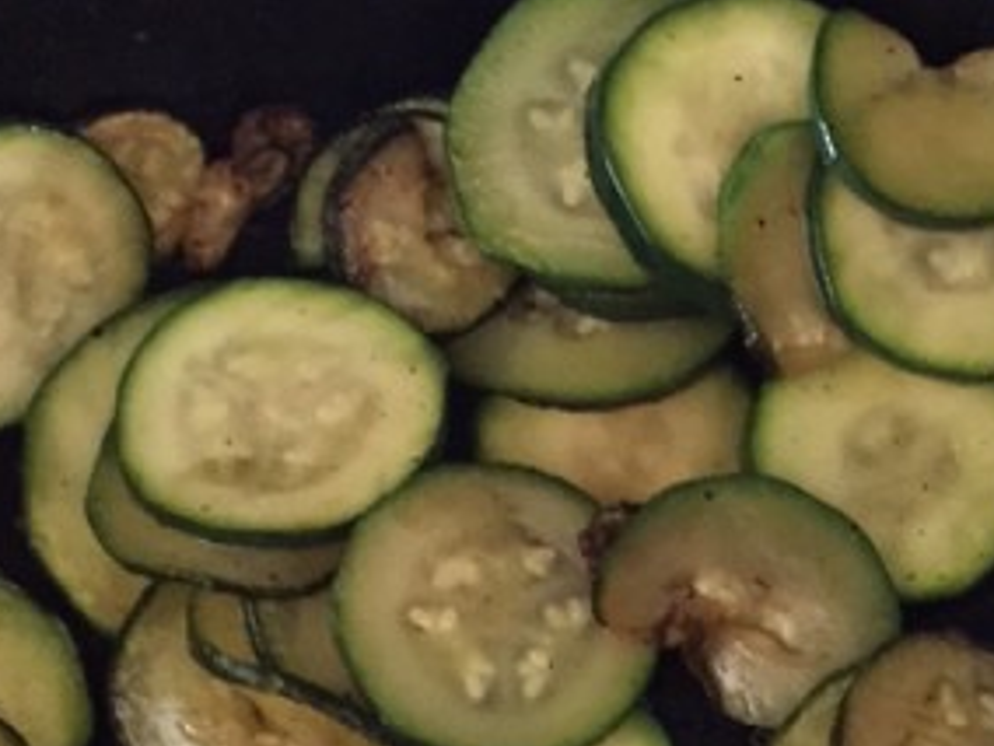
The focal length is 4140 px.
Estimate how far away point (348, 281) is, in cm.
60.7
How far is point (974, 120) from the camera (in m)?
0.590
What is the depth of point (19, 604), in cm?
59.4
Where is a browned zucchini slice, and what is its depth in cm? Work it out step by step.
Position in the image: (747, 590)
Endpoints: (600, 551), (894, 628)
Span in the image = √((894 − 600)² + (628 − 551)²) = 304 px
Physical span ≈ 4.3 cm
Depth = focal length × physical span ÷ span in the image = 4140 × 4.3 ÷ 304 = 58.6 cm
